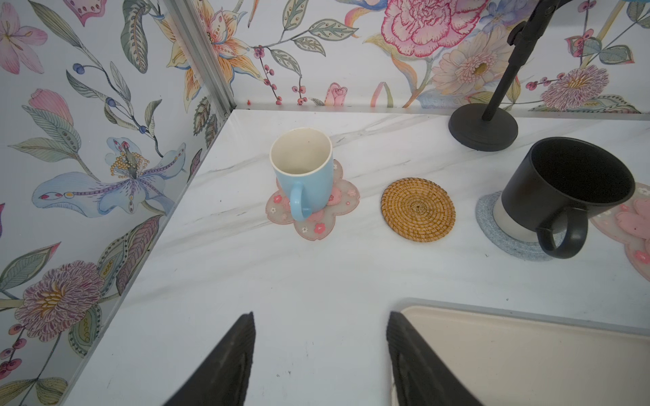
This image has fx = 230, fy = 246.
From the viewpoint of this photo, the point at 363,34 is 0.423 metres away.
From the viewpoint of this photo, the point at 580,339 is 0.247 metres away.
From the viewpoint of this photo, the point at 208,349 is 0.277 metres away.
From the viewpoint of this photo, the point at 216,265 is 0.335 metres away.
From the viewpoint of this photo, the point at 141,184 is 0.397 metres away.
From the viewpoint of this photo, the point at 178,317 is 0.301 metres away.
